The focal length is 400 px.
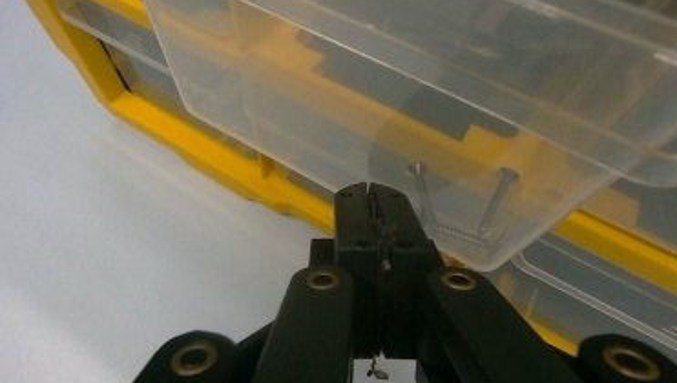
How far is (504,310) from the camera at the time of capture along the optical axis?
2.55 inches

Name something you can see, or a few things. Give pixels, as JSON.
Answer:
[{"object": "pulled-out clear drawer", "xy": [491, 97]}]

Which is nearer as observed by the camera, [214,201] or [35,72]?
[214,201]

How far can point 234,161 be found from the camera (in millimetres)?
243

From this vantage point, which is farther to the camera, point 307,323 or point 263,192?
point 263,192

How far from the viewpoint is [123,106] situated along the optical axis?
0.852ft

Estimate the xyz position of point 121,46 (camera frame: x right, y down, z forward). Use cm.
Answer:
(-10.6, -7.1, 19.0)

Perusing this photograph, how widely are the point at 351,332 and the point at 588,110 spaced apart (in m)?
0.071

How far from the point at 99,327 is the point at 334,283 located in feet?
0.664

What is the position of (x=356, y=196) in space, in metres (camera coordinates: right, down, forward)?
(0.005, 0.001, 0.114)

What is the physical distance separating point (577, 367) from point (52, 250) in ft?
0.895

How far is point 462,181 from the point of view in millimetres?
121

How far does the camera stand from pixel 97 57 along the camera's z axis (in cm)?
23.4

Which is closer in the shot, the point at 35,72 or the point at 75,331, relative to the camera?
the point at 75,331

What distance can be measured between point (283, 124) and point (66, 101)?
221mm

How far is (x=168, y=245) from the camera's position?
0.240 metres

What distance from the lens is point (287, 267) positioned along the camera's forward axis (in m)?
0.238

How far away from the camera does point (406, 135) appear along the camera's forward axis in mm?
129
